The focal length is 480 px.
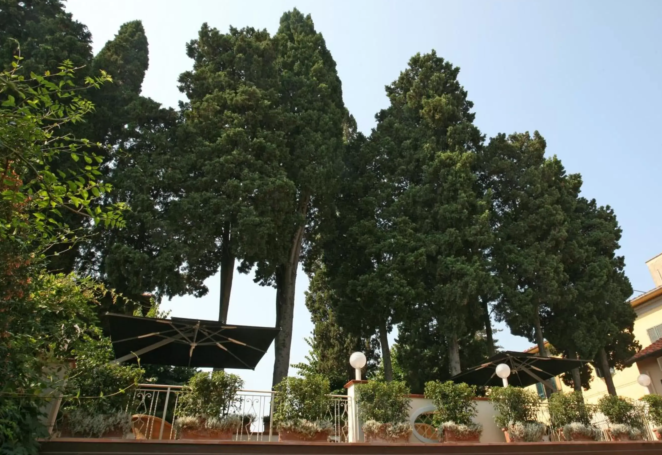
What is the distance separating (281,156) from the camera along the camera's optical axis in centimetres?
1514

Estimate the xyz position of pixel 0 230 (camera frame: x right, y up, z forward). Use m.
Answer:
(-3.31, -0.03, 4.85)

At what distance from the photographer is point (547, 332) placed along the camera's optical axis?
16413 mm

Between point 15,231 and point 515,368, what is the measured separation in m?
10.4

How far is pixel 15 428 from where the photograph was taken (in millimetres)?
5029

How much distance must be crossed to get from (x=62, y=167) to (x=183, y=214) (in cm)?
333

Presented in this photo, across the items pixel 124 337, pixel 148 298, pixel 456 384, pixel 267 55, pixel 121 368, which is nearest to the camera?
pixel 121 368

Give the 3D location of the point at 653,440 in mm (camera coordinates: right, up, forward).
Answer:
(7104, -4675, 10350)

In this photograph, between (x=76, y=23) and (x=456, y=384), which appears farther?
(x=76, y=23)

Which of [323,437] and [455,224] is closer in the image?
[323,437]

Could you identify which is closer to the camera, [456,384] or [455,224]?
[456,384]

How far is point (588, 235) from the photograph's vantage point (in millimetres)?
17868

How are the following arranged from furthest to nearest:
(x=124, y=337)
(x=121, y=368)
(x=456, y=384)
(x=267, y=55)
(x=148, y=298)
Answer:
(x=267, y=55) → (x=148, y=298) → (x=456, y=384) → (x=124, y=337) → (x=121, y=368)

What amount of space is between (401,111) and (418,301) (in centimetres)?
863

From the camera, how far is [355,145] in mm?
19421

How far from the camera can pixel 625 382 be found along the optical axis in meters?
20.4

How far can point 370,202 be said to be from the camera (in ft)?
55.5

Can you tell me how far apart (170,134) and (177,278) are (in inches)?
197

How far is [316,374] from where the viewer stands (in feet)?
29.1

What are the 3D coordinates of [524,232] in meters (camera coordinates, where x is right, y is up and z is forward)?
(6.72, -0.16, 16.43)

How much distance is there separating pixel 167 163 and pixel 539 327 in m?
13.0

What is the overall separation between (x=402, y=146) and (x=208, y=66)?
296 inches

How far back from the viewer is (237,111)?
50.8ft
